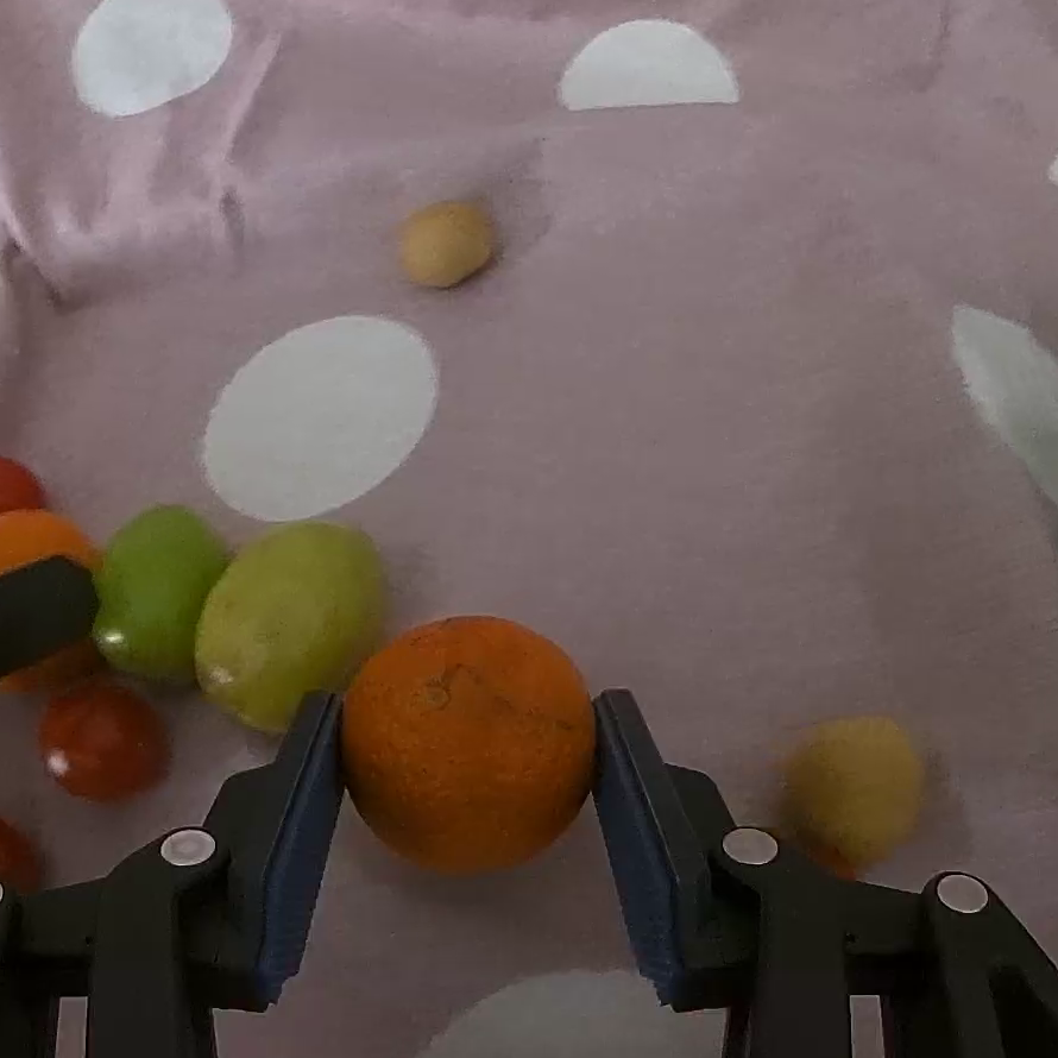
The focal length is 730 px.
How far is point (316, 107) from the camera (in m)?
0.226
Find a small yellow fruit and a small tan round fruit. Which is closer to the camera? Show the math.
Small yellow fruit: at (854, 788), depth ≈ 10.5 cm
Small tan round fruit: at (447, 244), depth ≈ 20.1 cm
Depths: 10.5 < 20.1
Closer to the camera: small yellow fruit
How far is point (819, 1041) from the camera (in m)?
0.048
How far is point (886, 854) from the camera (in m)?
0.103
